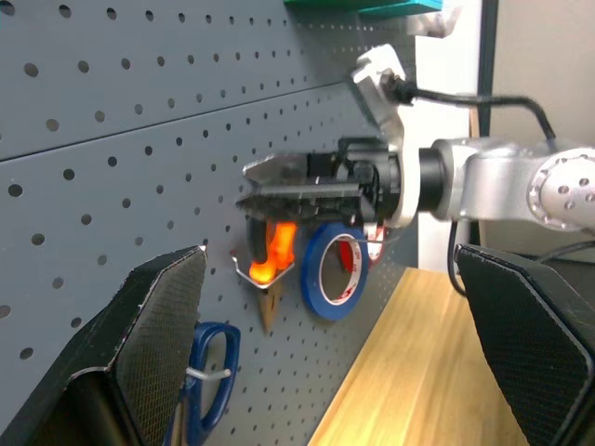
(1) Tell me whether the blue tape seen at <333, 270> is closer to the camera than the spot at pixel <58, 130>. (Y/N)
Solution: N
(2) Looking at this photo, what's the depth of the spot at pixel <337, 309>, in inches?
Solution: Looks like 17.6 in.
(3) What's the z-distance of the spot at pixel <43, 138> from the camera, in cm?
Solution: About 17.2 cm.
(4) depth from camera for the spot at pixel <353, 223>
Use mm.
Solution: Roughly 273 mm from the viewpoint.
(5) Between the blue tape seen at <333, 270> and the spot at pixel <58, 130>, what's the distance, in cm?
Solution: I get 32.4 cm.
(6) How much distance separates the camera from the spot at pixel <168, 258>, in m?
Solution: Around 0.088 m.
